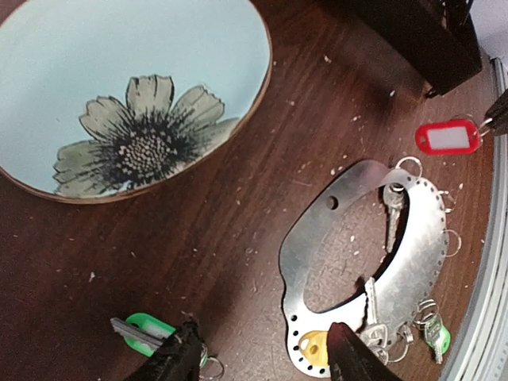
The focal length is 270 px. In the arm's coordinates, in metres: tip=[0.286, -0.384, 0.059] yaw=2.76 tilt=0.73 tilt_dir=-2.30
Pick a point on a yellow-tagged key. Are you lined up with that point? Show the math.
Yellow-tagged key: at (313, 346)
Going straight down, the gripper lands at: (240, 313)
Error right in the picture ≈ 0.043 m
Error up in the picture ≈ -0.024 m
Picture right, in the arm's axes = (cos(yaw), sin(yaw)) = (cos(2.76), sin(2.76)) = (-0.928, 0.372)
Picture up, in the arm's axes = (-sin(yaw), cos(yaw)) = (-0.372, -0.928)
Move = error right · picture right + error up · picture up = 0.043 · (-0.928, 0.372) + (-0.024) · (-0.372, -0.928) = (-0.031, 0.038) m
New position = tip + move = (0.286, -0.384) + (-0.031, 0.038) = (0.255, -0.346) m
Length of the move = √((-0.031)² + 0.038²) = 0.049 m
Lined up (within 0.02 m)? 0.049 ≥ 0.02, so no
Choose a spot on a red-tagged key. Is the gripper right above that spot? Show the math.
Red-tagged key: at (448, 137)
Going straight down, the gripper lands at: (240, 313)
Error right in the picture ≈ 0.122 m
Error up in the picture ≈ 0.099 m
Picture right, in the arm's axes = (cos(yaw), sin(yaw)) = (cos(2.76), sin(2.76)) = (-0.928, 0.372)
Picture up, in the arm's axes = (-sin(yaw), cos(yaw)) = (-0.372, -0.928)
Move = error right · picture right + error up · picture up = 0.122 · (-0.928, 0.372) + 0.099 · (-0.372, -0.928) = (-0.150, -0.046) m
New position = tip + move = (0.286, -0.384) + (-0.150, -0.046) = (0.136, -0.430) m
Length of the move = √((-0.150)² + (-0.046)²) = 0.157 m
Lined up (within 0.02 m)? 0.157 ≥ 0.02, so no
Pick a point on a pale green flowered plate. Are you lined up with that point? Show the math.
Pale green flowered plate: at (72, 48)
Going straight down, the gripper lands at: (240, 313)
Error right in the picture ≈ -0.123 m
Error up in the picture ≈ 0.155 m
Picture right, in the arm's axes = (cos(yaw), sin(yaw)) = (cos(2.76), sin(2.76)) = (-0.928, 0.372)
Picture up, in the arm's axes = (-sin(yaw), cos(yaw)) = (-0.372, -0.928)
Move = error right · picture right + error up · picture up = -0.123 · (-0.928, 0.372) + 0.155 · (-0.372, -0.928) = (0.056, -0.190) m
New position = tip + move = (0.286, -0.384) + (0.056, -0.190) = (0.342, -0.574) m
Length of the move = √(0.056² + (-0.190)²) = 0.198 m
Lined up (within 0.02 m)? 0.198 ≥ 0.02, so no
